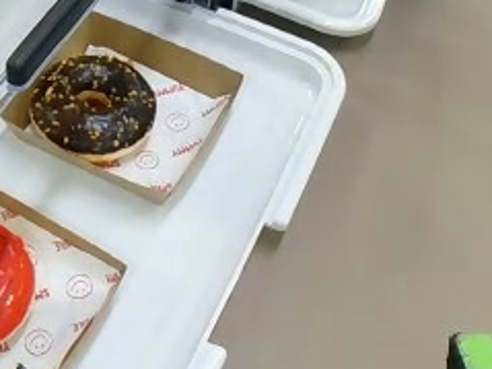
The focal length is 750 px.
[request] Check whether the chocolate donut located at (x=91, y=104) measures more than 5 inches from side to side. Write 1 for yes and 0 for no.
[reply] 0
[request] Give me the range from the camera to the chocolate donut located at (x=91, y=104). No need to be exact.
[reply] 21 inches
